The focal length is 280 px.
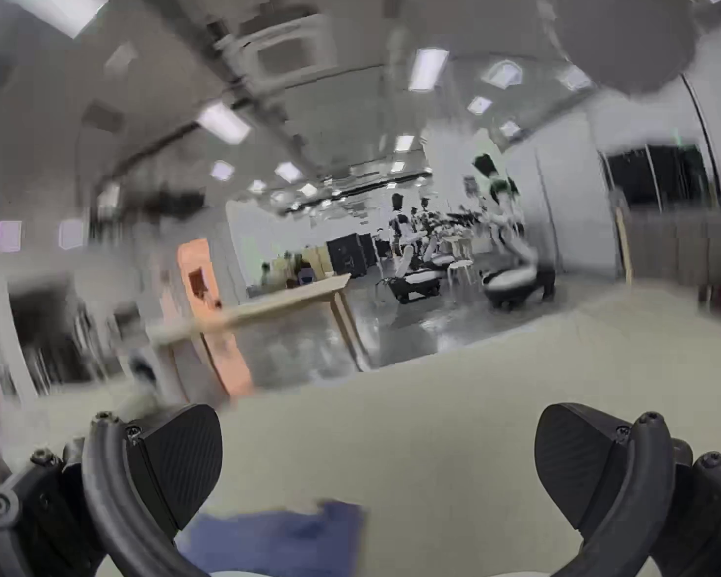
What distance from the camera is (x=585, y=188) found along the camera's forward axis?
211.6 cm

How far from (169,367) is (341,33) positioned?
580.6 cm

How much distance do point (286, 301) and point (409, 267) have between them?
2.440m

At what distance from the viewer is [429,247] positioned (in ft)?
16.240

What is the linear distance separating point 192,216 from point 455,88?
24.092ft

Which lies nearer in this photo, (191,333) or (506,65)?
(191,333)

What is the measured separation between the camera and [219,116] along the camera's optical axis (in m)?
3.273

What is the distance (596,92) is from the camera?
161.52 inches

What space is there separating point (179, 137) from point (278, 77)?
2.469m

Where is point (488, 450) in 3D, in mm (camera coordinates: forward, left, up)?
(503, -271, -360)

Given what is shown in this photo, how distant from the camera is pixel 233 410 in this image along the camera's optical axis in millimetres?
1089

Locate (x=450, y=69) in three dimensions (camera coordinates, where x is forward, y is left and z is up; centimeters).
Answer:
(484.5, -198.9, 499.3)

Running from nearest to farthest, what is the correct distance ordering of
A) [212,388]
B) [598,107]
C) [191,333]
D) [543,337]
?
[543,337] → [191,333] → [212,388] → [598,107]

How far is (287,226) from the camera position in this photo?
26.148 feet

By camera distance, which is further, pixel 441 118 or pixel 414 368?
pixel 441 118

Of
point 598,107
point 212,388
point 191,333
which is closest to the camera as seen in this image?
point 191,333

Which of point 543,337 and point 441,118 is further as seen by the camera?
point 441,118

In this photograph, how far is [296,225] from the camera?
26.286ft

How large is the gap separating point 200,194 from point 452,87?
6762mm

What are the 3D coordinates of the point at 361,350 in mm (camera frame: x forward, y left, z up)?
(2664, -6, -605)

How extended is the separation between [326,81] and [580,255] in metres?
6.210

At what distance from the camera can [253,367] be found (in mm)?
3295

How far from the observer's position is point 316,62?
2.555 metres
